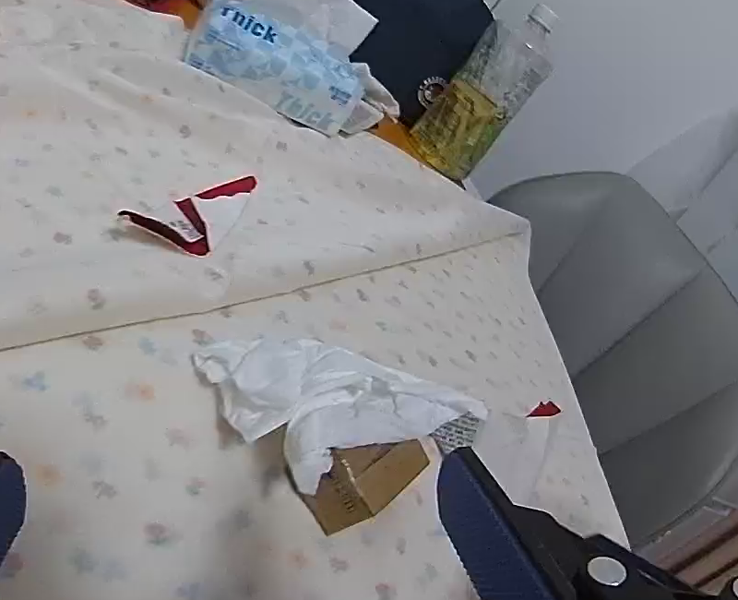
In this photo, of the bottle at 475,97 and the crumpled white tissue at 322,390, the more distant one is the bottle.
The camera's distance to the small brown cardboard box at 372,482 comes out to 19 cm.
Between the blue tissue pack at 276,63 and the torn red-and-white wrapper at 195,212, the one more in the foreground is the torn red-and-white wrapper.
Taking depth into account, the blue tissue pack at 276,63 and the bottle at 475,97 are 28 cm apart.
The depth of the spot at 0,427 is 14 cm.
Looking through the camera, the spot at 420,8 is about 60 cm away.
